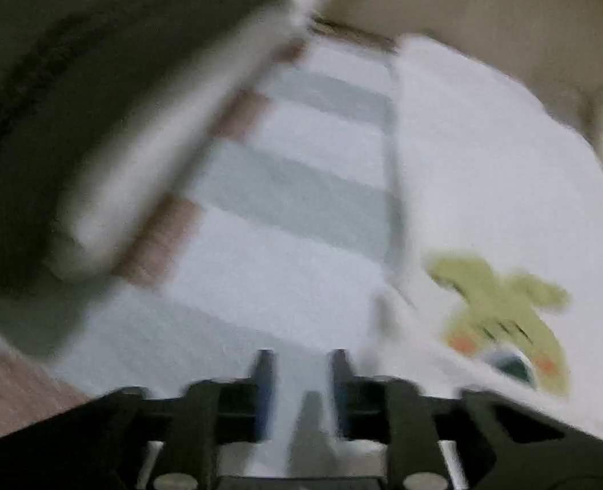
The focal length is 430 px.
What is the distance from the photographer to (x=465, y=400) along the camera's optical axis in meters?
0.09

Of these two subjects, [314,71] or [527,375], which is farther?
[314,71]

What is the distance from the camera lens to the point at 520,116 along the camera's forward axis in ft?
1.33

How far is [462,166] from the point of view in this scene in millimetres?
323

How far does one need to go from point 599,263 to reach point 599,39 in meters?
0.27

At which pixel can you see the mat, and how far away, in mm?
(281,193), 275 mm

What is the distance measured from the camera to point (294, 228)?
25.8cm

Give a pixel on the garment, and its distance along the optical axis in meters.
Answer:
(491, 183), 0.315 meters

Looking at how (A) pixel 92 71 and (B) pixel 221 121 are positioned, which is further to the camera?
(B) pixel 221 121

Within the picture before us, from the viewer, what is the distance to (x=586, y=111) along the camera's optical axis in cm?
41.0

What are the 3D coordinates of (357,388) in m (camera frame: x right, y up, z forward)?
(0.014, -0.036, 0.104)

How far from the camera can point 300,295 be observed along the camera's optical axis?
0.23 meters

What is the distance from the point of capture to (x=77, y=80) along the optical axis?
165 millimetres

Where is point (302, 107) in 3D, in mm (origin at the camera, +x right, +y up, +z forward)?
(1, 113, 341)

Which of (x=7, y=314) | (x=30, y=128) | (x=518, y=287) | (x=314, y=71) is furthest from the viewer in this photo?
(x=314, y=71)

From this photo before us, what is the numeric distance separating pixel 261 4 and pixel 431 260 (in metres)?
0.23

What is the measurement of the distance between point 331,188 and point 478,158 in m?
0.14

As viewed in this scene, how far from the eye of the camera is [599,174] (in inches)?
14.50

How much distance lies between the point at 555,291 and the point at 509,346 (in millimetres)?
69
